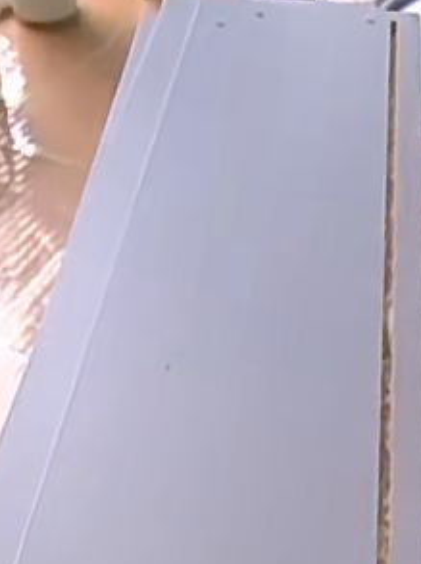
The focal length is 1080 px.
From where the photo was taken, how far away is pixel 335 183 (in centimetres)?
68.1

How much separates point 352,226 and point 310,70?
0.113 metres

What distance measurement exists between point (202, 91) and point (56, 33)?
35.2cm

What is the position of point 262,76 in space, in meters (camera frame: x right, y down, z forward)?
(0.031, -0.122, 0.636)

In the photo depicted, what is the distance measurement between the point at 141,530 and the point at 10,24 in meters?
0.467

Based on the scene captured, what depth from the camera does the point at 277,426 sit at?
2.514 feet

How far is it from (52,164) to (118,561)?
0.292m

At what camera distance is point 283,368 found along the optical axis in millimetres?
752

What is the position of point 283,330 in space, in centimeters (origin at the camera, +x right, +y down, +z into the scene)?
(5.0, 3.3, 73.9)

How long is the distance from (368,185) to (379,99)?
6.3 cm

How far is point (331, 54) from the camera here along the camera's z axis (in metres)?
0.631

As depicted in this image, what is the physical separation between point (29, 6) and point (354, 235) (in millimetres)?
422

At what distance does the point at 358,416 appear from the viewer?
2.503 feet

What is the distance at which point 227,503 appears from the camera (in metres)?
0.767

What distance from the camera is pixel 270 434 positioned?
2.508 ft

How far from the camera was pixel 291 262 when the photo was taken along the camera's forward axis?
71.3 centimetres

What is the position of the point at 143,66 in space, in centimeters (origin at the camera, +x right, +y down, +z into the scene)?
(-3.9, -12.4, 62.1)

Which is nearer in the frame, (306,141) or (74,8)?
(306,141)

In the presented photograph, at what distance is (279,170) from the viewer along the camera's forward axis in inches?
26.62
